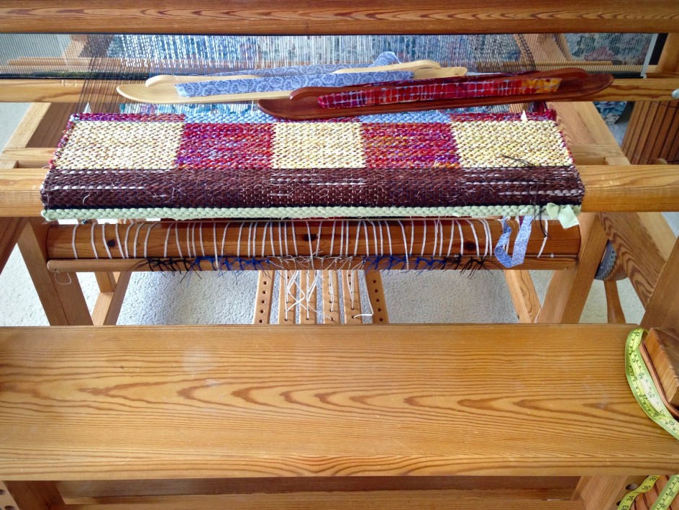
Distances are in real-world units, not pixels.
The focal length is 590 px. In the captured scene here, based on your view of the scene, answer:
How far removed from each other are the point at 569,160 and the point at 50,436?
2.99ft

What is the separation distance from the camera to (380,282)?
6.09 feet

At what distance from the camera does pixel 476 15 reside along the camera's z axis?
1.00m

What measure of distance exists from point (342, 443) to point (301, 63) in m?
0.76

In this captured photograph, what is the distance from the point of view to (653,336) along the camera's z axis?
3.25 feet

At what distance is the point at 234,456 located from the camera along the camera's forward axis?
0.89 metres

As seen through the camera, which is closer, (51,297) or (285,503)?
(285,503)

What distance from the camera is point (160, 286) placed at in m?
2.09

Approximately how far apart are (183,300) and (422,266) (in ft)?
3.66

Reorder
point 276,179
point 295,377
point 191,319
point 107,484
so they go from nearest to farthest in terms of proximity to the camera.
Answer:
point 276,179, point 295,377, point 107,484, point 191,319

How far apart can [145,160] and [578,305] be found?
45.5 inches

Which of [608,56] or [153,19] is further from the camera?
[608,56]

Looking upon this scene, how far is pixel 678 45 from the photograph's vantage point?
121 cm

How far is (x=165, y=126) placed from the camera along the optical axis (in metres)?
0.98

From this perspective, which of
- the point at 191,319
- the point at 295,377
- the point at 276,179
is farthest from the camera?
the point at 191,319

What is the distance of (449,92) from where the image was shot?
99cm

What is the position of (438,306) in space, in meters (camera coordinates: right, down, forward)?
(0.34, 0.18, 2.05)

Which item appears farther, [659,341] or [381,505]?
[381,505]

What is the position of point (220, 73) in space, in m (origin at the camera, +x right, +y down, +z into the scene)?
(-0.23, -0.34, 1.11)

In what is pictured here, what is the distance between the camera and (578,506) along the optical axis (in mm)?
1178

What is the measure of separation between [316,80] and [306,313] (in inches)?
32.0

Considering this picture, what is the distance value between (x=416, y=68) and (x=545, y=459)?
68 cm

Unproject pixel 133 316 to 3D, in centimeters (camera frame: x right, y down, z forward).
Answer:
(-70, 21, 200)
